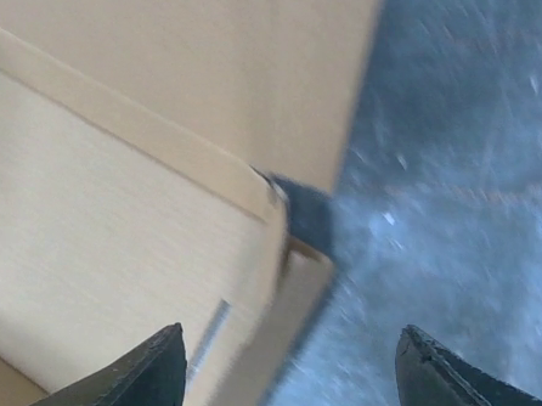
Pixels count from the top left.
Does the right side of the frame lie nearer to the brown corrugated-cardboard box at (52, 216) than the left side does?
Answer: no
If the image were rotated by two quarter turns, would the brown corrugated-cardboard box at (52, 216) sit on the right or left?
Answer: right
